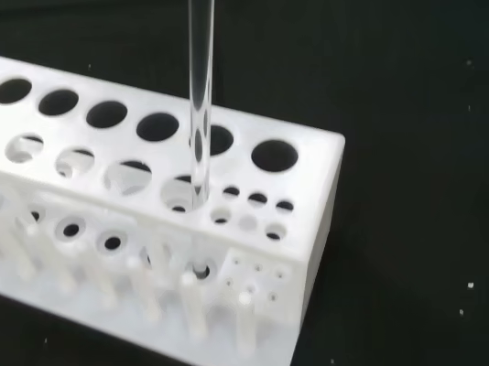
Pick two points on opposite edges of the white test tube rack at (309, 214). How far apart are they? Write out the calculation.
Physical size ≈ 13.0 cm
Opposite edges: (80, 321), (134, 88)
Size in pixels = √((134 − 80)² + (321 − 88)²) = 239 px
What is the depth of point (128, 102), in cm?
28.7
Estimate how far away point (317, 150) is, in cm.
25.7
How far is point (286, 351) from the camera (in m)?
0.28
